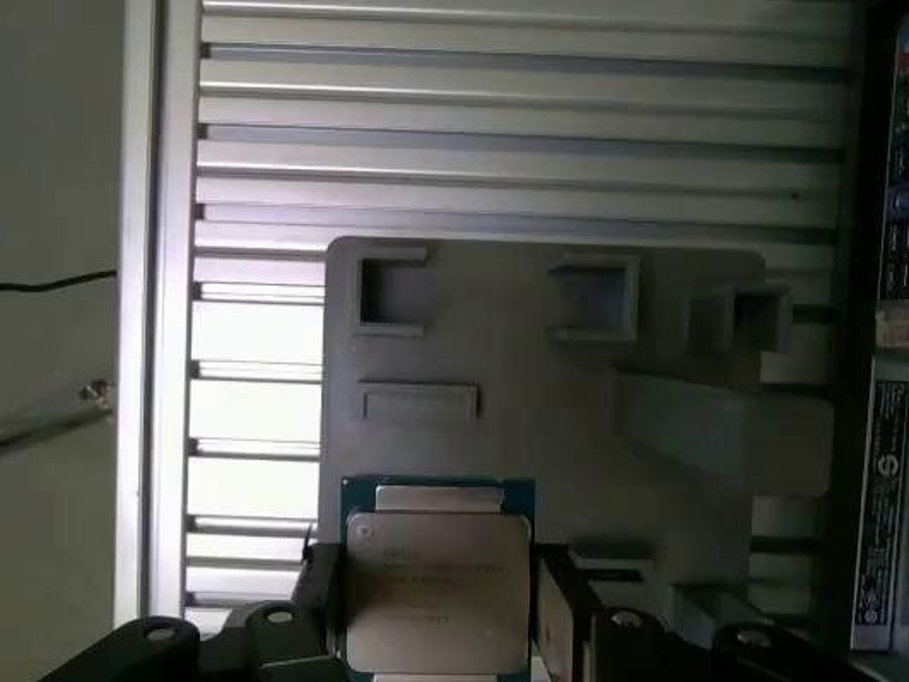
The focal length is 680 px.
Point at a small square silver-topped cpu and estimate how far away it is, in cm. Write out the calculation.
Position in the image: (438, 583)
Edge pixels: (438, 513), (438, 676)
Span in the image = 676 - 513 = 163 px
Physical span ≈ 3.8 cm
Depth = focal length × physical span / span in the image = 680 × 3.8 / 163 = 15.9 cm
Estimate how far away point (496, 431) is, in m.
0.335
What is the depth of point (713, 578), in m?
0.340
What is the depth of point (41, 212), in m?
1.169
